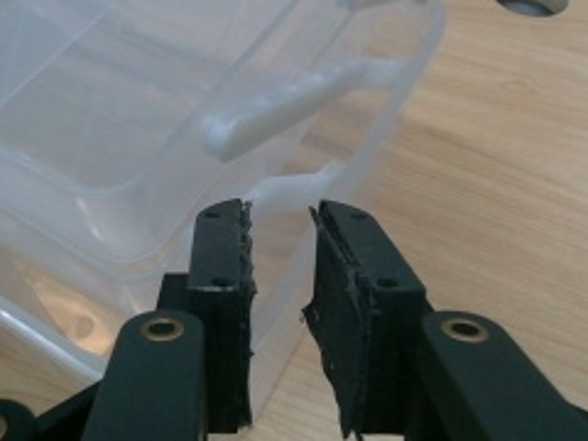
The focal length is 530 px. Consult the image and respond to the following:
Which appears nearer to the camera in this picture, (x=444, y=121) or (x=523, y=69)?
(x=444, y=121)

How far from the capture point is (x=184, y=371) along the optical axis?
0.06 m

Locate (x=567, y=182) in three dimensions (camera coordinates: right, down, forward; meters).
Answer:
(0.137, -0.020, 0.286)

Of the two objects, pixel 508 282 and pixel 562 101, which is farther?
pixel 562 101

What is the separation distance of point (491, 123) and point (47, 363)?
25.8cm

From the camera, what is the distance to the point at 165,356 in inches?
2.58

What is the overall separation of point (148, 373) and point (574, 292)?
9.23 inches

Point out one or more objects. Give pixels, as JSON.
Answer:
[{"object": "bottom tray", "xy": [329, 180]}]

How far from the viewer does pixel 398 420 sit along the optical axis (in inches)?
3.23

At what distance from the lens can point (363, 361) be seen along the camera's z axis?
3.15 inches

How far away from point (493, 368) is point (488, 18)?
349 millimetres

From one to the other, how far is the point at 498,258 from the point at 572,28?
7.63 inches

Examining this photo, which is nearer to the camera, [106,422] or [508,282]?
[106,422]

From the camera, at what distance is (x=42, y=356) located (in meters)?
0.22

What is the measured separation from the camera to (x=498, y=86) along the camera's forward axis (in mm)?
326

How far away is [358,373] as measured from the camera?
3.17 inches

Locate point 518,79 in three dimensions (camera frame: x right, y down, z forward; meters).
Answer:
(0.132, -0.084, 0.330)

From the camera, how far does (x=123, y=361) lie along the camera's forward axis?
0.209 feet
